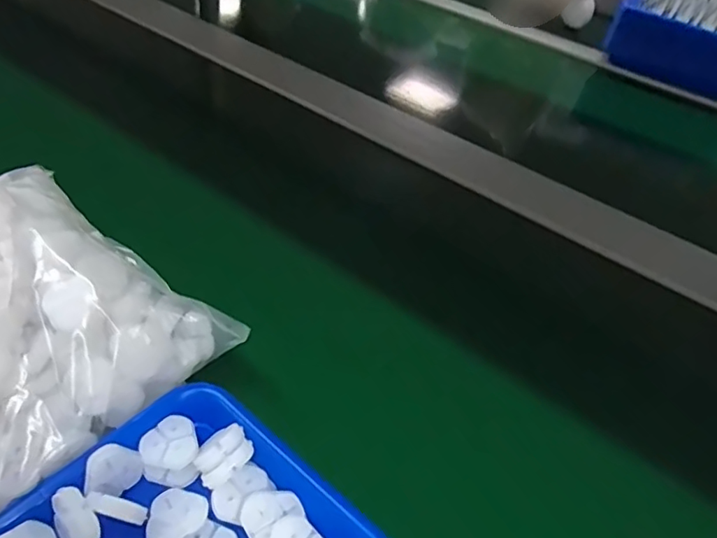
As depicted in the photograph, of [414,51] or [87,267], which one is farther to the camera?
[414,51]

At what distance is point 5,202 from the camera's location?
37.6 cm

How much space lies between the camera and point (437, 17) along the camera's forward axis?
1.196 m

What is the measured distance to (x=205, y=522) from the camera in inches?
12.57

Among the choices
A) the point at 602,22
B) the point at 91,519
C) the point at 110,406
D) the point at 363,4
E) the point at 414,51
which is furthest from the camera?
the point at 363,4

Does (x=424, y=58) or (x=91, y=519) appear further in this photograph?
(x=424, y=58)

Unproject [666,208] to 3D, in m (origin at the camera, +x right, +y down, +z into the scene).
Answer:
(0.577, -0.110, 1.120)

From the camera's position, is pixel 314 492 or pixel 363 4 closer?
pixel 314 492

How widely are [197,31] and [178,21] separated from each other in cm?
5.0

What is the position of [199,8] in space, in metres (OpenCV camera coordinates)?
(-0.402, -0.644, 1.402)

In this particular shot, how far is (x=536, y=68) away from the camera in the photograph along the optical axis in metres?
1.119

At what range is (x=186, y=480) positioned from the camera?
0.341 m

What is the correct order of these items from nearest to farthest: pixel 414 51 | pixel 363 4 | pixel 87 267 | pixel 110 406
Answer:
pixel 110 406
pixel 87 267
pixel 414 51
pixel 363 4

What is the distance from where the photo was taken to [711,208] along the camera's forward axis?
1.114 metres

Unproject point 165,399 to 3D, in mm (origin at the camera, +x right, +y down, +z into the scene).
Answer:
(-132, 88, 362)

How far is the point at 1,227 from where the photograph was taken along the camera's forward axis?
36.3cm

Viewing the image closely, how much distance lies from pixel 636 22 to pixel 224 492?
3.091 ft

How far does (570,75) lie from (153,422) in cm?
102.5

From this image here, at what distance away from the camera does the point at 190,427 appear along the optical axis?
354 millimetres

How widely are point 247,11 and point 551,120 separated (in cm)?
77.2

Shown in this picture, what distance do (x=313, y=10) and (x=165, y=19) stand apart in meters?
0.413

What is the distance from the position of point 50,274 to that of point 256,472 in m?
0.192

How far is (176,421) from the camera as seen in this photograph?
355mm
